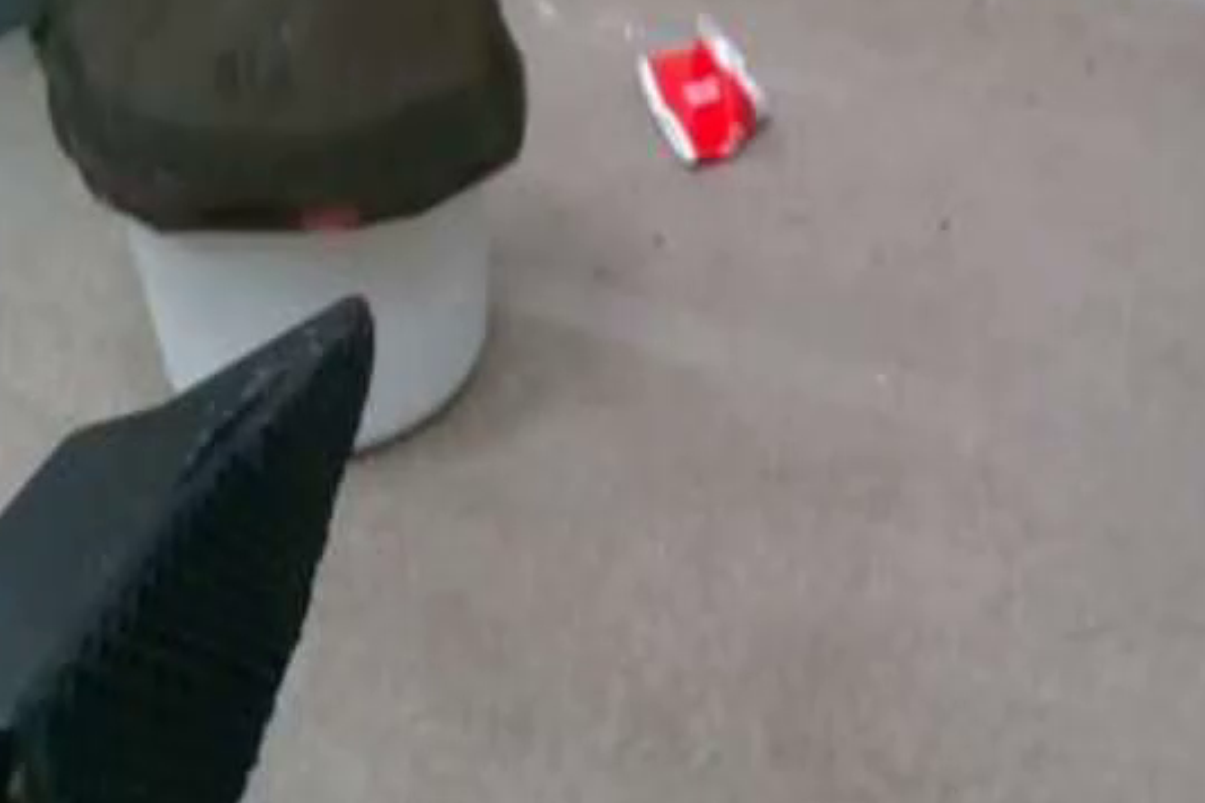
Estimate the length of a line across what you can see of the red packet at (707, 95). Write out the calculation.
Actual span ~ 9.3 cm
Edge pixels: (654, 121), (750, 76)
Apparent span = sqrt((750 - 654)**2 + (121 - 76)**2) = 106 px
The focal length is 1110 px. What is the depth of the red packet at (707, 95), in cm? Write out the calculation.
Distance = focal length * actual span / apparent span = 1110 * 9.3 / 106 = 97.4 cm
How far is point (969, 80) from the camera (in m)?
1.14
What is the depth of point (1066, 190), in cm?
97.6
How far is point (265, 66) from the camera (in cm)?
53.5
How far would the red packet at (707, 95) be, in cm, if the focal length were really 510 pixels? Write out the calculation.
Distance = focal length * actual span / apparent span = 510 * 9.3 / 106 = 44.7 cm
